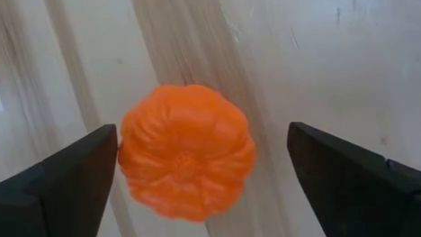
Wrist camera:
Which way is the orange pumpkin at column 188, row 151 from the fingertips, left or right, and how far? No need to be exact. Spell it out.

Six millimetres to the left

